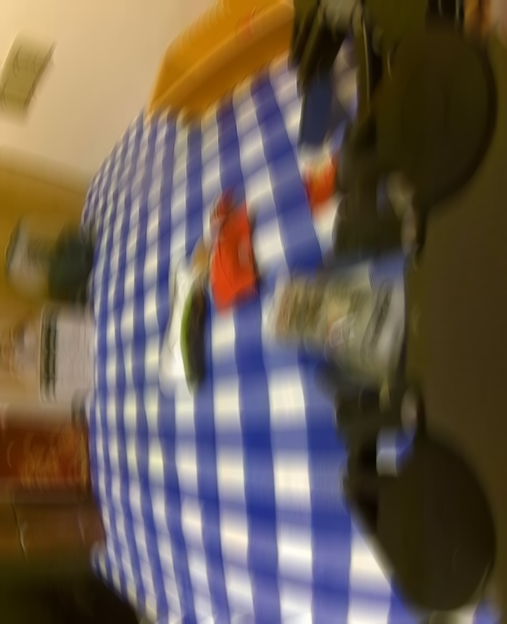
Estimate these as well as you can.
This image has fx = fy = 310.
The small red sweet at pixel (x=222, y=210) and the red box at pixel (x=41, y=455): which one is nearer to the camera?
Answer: The small red sweet.
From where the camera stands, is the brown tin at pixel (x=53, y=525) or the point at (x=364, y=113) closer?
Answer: The point at (x=364, y=113).
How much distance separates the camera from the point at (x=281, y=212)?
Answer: 0.22 m.
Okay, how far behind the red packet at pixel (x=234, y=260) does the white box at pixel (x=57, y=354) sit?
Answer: 0.16 m.
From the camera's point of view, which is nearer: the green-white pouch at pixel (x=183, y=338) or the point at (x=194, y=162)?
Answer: The green-white pouch at pixel (x=183, y=338).
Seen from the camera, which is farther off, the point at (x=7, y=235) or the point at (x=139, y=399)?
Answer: The point at (x=7, y=235).
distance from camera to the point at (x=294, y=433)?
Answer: 0.18 m.
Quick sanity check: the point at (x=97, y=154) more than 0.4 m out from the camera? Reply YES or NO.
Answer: YES.
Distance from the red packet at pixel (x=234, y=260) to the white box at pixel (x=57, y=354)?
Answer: 0.33 m.
